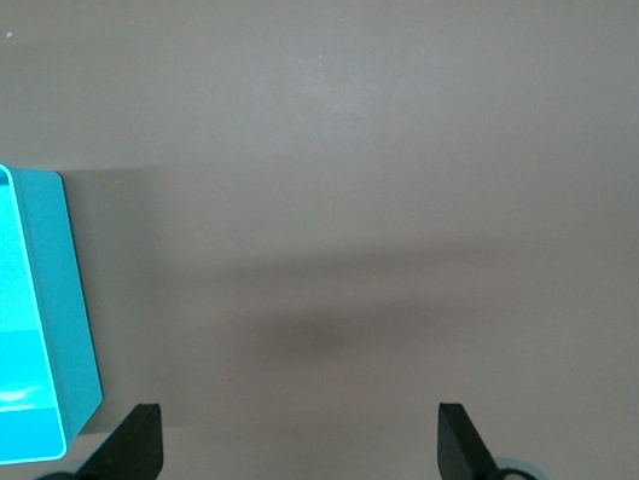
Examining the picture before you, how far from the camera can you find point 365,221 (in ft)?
1.843

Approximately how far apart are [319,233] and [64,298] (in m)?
0.303

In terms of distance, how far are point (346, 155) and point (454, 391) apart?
0.329m

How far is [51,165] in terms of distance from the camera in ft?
1.849

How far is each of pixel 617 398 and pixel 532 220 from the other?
0.864 ft

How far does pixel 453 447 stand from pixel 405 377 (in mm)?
485

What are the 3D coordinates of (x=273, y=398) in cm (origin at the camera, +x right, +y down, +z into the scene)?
(-5.9, 20.4, 60.6)

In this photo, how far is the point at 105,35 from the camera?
53.5 centimetres

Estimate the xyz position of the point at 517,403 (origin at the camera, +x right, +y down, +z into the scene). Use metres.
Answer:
(0.255, 0.210, 0.596)

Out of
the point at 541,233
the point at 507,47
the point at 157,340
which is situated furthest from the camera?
the point at 157,340

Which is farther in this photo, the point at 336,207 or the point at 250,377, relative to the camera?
the point at 250,377

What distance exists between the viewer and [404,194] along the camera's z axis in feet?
1.819

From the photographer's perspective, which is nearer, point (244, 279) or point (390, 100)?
point (390, 100)

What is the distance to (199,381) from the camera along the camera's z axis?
1.988ft

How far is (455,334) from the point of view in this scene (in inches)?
22.93

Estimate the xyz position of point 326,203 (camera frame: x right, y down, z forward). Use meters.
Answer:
(0.009, -0.043, 0.560)

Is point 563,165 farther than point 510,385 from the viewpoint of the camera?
No

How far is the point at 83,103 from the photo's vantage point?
1.802ft

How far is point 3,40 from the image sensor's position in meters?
0.540

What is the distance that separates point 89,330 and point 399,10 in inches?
21.21

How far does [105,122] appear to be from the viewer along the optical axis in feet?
1.812

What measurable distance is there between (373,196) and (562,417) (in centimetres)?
37.9

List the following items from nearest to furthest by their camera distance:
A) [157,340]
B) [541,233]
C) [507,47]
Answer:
[507,47] → [541,233] → [157,340]
